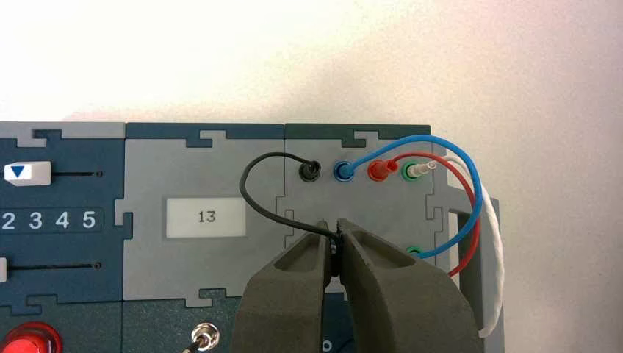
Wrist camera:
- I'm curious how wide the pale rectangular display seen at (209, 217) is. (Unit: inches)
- Roughly 1.0 inches.
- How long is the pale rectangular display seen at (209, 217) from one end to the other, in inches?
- Roughly 1.9 inches.
